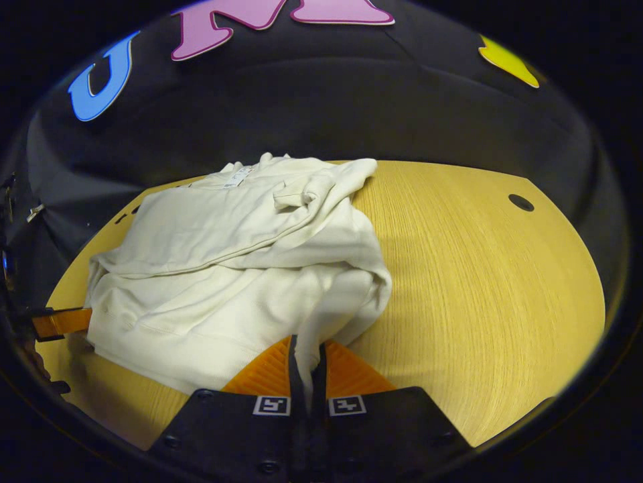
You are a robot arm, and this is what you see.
Q1. Straight-line distance, pixel [434, 144] to pixel [175, 228], in cm? No need to be exact.
A1. It's about 49 centimeters.

Q2. Out of pixel [435, 111] and pixel [305, 282], which is closer in?
A2. pixel [305, 282]

Q3. Depth of pixel [272, 353] from the viewer, in cm? No need to be exact.
A3. Close to 11 centimeters.

